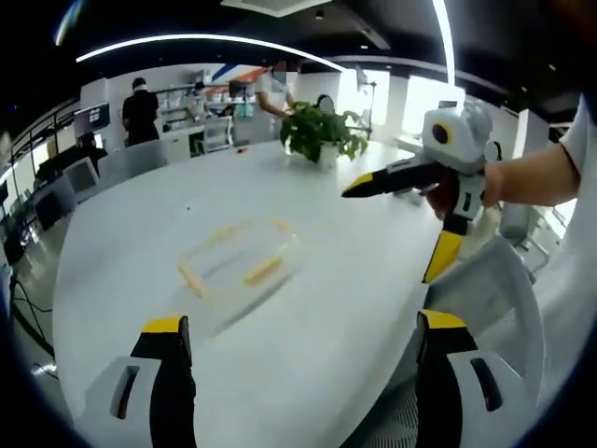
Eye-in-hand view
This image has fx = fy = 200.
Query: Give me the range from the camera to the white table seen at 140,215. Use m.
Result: 0.453 meters
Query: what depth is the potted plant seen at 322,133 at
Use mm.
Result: 716 millimeters
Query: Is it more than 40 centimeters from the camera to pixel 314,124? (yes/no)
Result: yes
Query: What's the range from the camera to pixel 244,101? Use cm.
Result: 353.7 centimeters
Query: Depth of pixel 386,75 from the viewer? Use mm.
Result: 3949 millimeters
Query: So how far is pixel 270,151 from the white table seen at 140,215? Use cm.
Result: 80.5 centimeters
